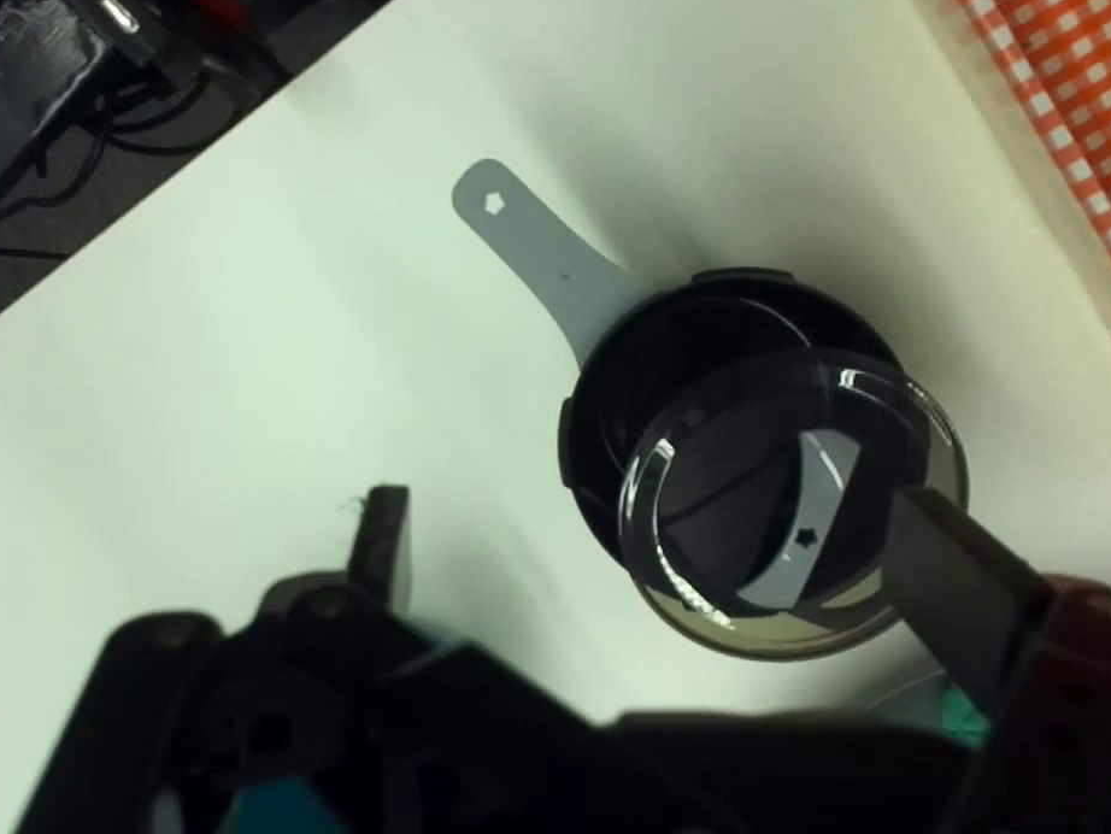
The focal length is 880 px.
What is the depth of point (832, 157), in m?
0.352
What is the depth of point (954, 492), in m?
0.279
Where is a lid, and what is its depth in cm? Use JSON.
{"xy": [783, 446], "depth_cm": 27.9}
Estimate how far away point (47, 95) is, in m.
0.362
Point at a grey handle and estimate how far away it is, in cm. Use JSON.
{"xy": [585, 289], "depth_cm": 31.2}
